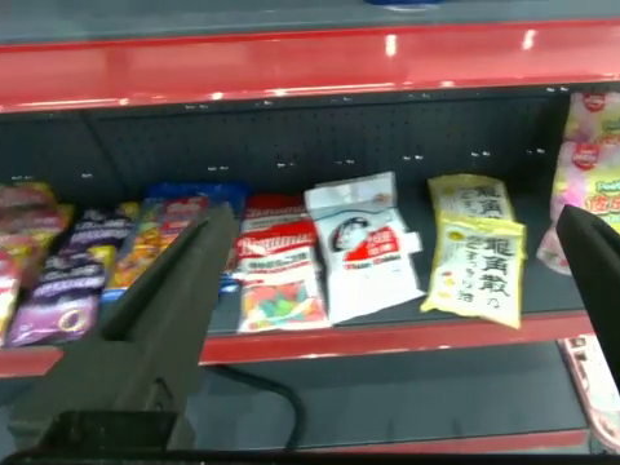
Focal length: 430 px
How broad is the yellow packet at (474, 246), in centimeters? 12.8 centimeters
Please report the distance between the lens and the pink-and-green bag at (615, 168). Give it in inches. 22.0 inches
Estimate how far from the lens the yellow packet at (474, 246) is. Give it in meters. 0.660 meters
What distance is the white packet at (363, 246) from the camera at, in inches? 25.1 inches
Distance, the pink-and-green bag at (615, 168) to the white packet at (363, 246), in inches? 14.0 inches
